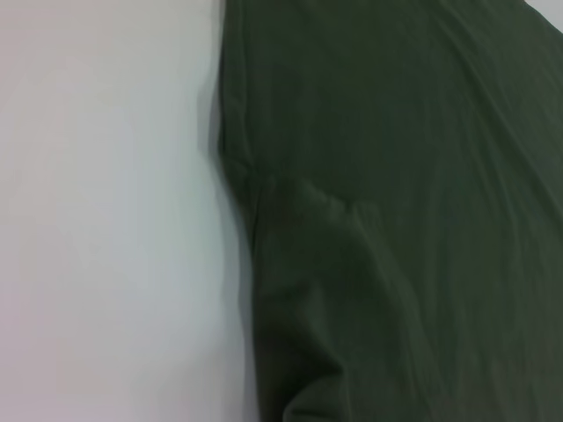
Please determine how far apart point [44, 221] and point [210, 144] are.
(1) 0.181 m
(2) 0.092 m
Answer:
2
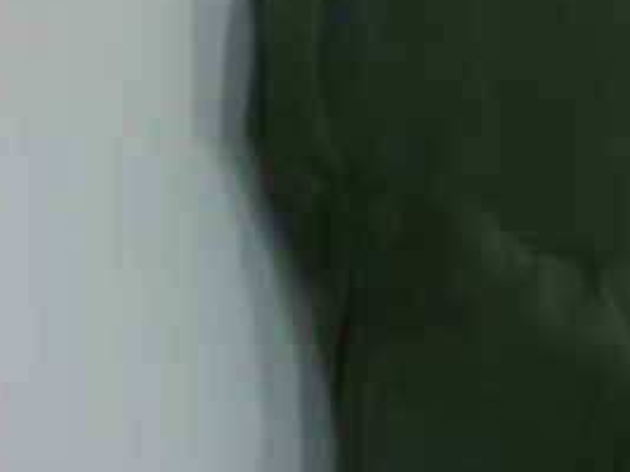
Please determine how far apart point [5, 185] and point [550, 270] are.
(1) 0.061 m
(2) 0.104 m
Answer:
2
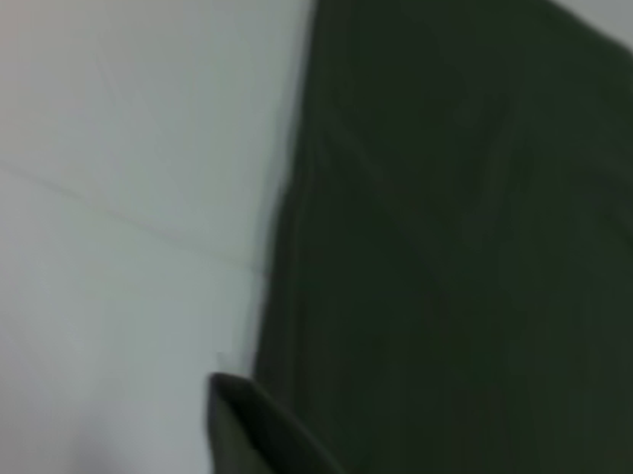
Please determine how far apart point [389, 66] and point [470, 61] are.
(1) 0.016 m
(2) 0.032 m
(3) 0.065 m
(4) 0.132 m
Answer:
3
